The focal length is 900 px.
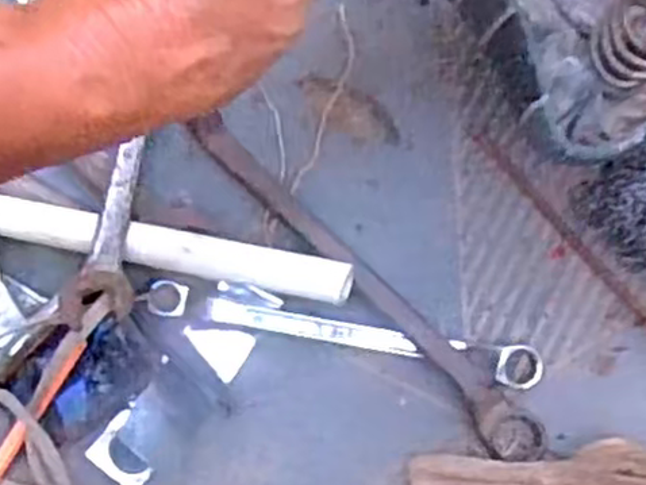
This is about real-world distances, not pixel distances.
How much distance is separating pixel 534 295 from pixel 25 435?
0.860 feet

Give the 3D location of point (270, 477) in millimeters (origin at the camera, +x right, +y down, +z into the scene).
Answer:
(-26, 118, 448)

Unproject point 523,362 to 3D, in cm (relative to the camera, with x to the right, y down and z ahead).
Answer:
(9.8, 5.9, 44.3)

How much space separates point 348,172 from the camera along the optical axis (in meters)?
0.458

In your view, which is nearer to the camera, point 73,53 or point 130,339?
point 73,53

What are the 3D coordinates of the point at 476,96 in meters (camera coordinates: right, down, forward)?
(0.078, -0.074, 0.460)

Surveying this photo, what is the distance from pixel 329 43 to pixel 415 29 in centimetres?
4.5

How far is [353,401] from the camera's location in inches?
17.80

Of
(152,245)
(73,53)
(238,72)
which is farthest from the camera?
(152,245)

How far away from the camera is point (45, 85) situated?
24.0 centimetres

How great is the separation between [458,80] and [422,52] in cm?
2.4

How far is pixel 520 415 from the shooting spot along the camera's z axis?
0.441 m

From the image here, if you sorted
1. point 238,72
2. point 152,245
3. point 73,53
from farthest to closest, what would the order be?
point 152,245 > point 238,72 > point 73,53

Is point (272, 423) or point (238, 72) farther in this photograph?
point (272, 423)

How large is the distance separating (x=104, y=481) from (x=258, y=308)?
116mm

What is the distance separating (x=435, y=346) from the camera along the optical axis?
433mm

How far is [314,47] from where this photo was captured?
46.1 cm

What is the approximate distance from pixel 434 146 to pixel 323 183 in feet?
0.195

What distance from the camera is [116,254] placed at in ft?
1.373

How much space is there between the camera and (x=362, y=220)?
18.01 inches

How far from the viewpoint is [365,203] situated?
458 mm

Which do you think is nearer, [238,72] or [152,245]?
[238,72]

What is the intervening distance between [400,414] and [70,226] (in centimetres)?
19.4
